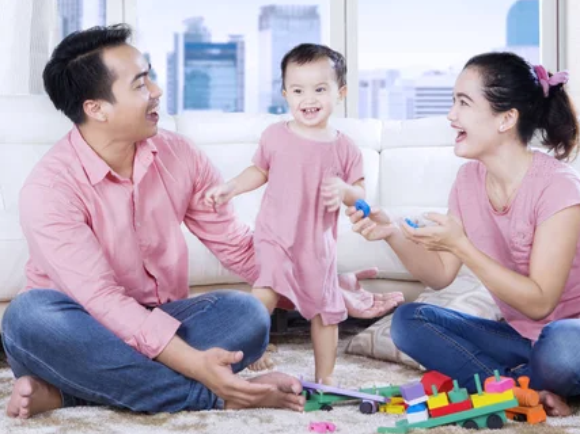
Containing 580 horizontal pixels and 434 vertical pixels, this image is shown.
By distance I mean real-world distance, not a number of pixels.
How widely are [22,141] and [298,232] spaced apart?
1.30m

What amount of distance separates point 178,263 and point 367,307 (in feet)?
1.74

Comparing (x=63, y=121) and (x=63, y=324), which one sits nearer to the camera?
(x=63, y=324)

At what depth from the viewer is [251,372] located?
2271 mm

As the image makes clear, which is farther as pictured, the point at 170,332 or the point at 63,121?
the point at 63,121

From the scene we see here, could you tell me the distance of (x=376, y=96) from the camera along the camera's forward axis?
5.13 m

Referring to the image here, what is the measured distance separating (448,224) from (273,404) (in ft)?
1.55

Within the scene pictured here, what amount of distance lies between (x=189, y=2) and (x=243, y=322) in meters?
3.30

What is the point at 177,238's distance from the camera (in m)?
2.05

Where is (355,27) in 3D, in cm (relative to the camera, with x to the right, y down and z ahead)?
(33, -96, 491)

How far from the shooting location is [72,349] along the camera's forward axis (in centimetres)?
178

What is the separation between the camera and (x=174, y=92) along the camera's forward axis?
506 centimetres

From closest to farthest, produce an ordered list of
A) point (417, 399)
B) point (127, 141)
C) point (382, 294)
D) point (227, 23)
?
point (417, 399), point (127, 141), point (382, 294), point (227, 23)

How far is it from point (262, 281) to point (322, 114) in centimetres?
39

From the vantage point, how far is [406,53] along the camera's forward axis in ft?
16.8

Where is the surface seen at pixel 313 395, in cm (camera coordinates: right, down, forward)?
(4, 34, 188)

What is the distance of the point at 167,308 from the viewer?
6.52ft

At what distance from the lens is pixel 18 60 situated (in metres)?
4.25

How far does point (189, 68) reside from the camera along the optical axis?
506 cm

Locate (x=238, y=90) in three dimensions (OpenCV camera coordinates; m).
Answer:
(-0.27, -0.66, 5.09)

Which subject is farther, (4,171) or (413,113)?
(413,113)

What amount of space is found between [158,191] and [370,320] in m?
1.29

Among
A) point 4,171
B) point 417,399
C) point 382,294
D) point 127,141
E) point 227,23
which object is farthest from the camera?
point 227,23
